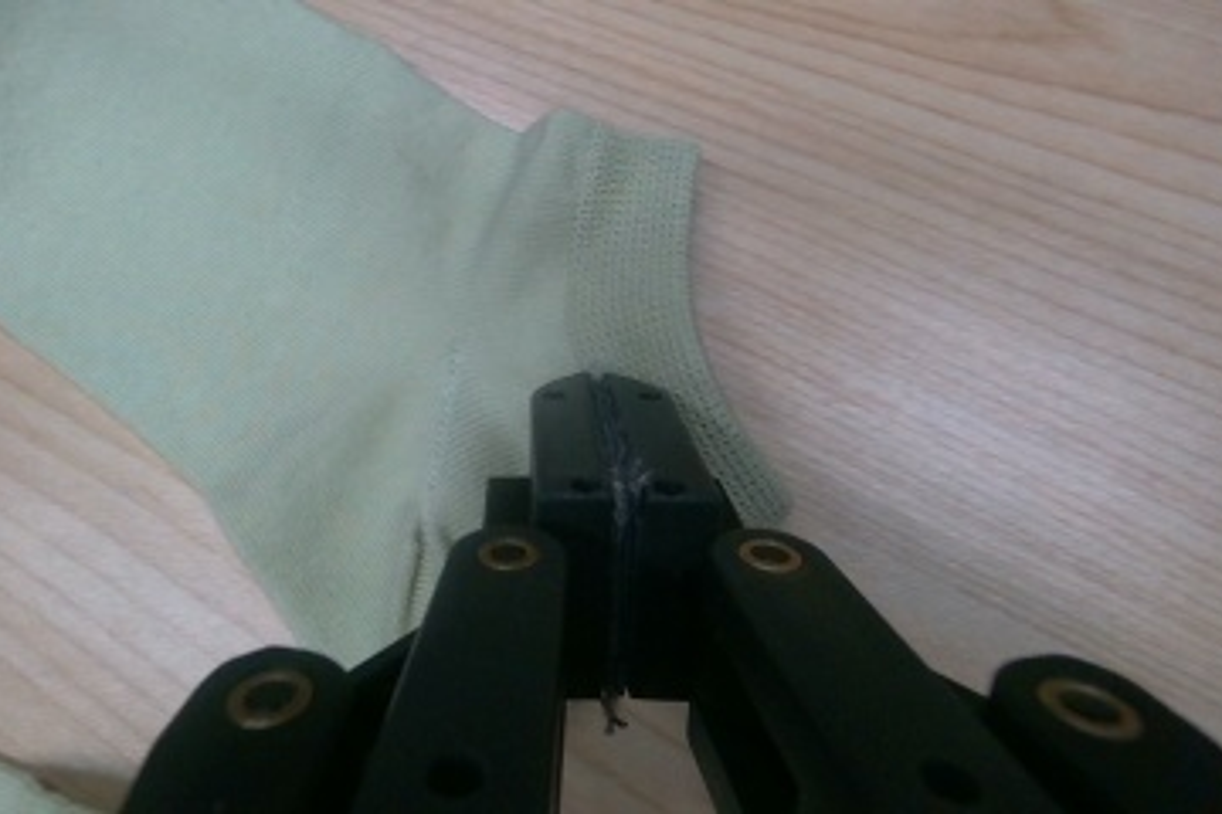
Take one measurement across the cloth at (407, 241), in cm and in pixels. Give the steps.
Real size ≈ 11.6 cm
Endpoints: (50, 359), (691, 149)
Size in pixels = √((691 - 50)² + (359 - 149)²) = 675 px
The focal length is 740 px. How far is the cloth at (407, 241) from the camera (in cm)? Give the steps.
Depth = focal length × real size / size in pixels = 740 × 11.6 / 675 = 12.7 cm
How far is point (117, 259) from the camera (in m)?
0.130
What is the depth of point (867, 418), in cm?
11.2
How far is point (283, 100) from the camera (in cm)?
13.4
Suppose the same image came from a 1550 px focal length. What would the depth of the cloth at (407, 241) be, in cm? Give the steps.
Depth = focal length × real size / size in pixels = 1550 × 11.6 / 675 = 26.6 cm
